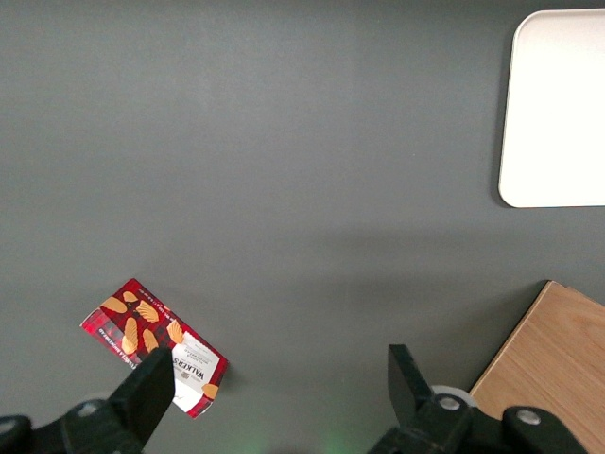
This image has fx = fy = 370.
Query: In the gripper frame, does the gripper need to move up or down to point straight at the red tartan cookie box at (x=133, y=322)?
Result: Move the gripper down.
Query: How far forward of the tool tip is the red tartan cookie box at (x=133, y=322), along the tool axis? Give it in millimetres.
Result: About 352 mm along the axis.
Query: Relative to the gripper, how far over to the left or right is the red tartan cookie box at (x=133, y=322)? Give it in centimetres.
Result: 23.6 cm to the left, roughly.
